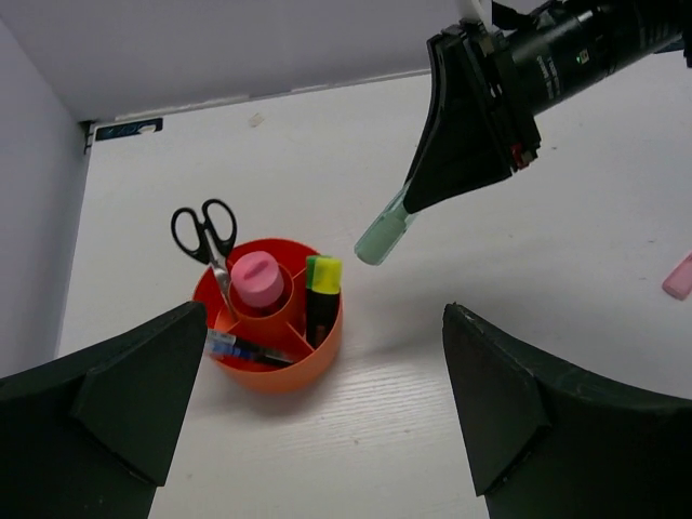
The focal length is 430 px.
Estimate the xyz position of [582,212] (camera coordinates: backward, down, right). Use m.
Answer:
(-0.572, -0.070, 0.332)

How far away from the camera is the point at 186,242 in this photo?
574 millimetres

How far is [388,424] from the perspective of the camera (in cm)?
44.2

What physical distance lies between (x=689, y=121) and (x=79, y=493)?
868 mm

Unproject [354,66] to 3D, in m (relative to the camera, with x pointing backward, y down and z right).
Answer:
(-0.743, -0.347, 0.029)

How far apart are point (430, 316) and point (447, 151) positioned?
0.819 ft

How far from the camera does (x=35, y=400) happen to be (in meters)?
0.07

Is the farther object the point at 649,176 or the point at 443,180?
the point at 649,176

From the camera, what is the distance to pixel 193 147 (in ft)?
2.19

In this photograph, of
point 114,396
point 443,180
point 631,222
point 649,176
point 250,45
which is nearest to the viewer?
point 114,396

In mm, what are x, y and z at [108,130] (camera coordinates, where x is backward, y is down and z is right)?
(-698, -221, -380)

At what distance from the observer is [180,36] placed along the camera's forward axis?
642 mm

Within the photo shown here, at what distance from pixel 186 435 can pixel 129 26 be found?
1.885 feet

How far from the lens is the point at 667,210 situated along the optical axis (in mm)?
568

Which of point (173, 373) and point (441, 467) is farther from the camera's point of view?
point (441, 467)

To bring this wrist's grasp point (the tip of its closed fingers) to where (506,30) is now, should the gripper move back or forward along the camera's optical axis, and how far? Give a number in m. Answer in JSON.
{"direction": "forward", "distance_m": 0.126}

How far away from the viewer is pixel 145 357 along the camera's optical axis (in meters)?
0.10

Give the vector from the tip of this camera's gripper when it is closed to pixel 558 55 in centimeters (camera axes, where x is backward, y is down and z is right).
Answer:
(-11.0, -14.6, 14.2)

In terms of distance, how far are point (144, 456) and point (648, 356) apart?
538 millimetres

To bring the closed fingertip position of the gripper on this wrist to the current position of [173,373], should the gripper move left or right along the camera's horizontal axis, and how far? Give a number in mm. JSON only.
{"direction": "left", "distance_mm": 42}

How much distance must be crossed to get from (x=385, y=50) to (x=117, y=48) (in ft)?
1.41

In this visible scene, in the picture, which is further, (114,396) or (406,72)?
(406,72)

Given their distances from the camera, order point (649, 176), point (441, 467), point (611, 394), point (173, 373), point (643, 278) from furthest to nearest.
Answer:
point (649, 176)
point (643, 278)
point (441, 467)
point (173, 373)
point (611, 394)

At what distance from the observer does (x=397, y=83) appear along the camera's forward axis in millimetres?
729

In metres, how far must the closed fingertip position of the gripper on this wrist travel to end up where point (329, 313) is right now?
0.27

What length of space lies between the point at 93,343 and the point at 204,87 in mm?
456

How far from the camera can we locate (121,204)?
24.16 inches
